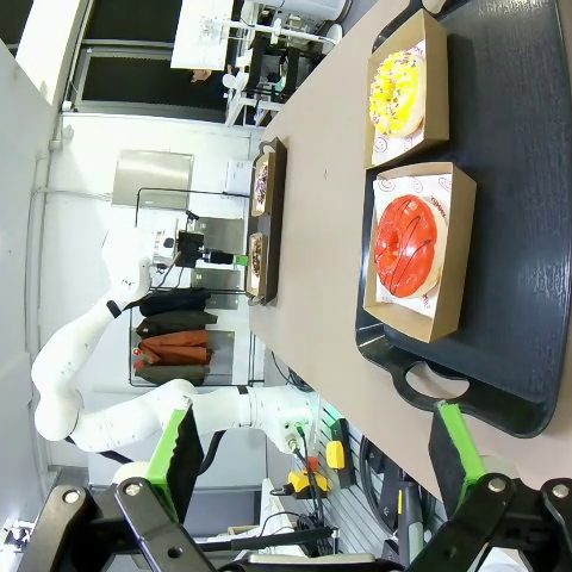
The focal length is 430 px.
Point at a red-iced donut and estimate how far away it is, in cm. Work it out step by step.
Location: (411, 232)
Edge pixels: (406, 296), (414, 196)
Size in pixels = √((414 − 406)² + (296 − 196)²) = 100 px
True size ≈ 8.9 cm
Depth = focal length × true size ÷ size in pixels = 430 × 8.9 ÷ 100 = 38.3 cm
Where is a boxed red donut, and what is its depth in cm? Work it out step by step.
Location: (424, 201)
Edge pixels: (412, 336), (426, 163)
Size in pixels = √((426 − 412)² + (336 − 163)²) = 174 px
True size ≈ 15.3 cm
Depth = focal length × true size ÷ size in pixels = 430 × 15.3 ÷ 174 = 37.8 cm
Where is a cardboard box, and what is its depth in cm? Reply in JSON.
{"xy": [418, 327], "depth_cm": 36.2}
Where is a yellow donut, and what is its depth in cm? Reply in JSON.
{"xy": [397, 89], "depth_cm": 39.2}
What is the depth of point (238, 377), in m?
4.685
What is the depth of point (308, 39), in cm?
295.4
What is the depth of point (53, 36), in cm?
329.3
